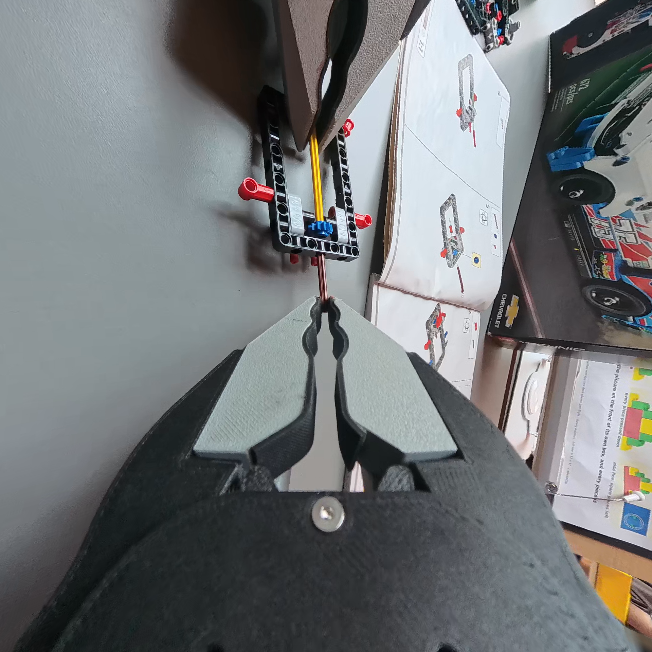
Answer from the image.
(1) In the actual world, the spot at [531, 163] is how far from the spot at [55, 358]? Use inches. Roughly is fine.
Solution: 21 in
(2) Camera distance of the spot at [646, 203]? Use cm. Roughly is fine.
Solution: 29 cm
